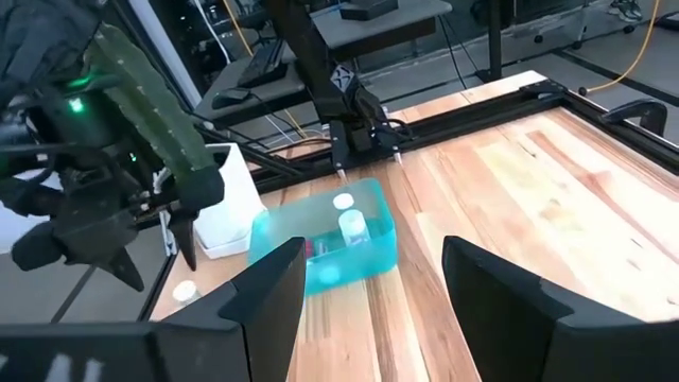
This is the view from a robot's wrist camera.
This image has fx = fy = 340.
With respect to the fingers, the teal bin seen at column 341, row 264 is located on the left.
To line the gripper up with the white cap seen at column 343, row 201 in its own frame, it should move 1.6 cm left and 12.2 cm down.
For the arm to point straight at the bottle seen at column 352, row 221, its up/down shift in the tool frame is 13.0 cm down.
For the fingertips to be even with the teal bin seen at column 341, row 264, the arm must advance 25.5 cm.
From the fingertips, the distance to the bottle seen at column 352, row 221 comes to 31.9 cm.
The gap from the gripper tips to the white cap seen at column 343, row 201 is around 35.9 cm.
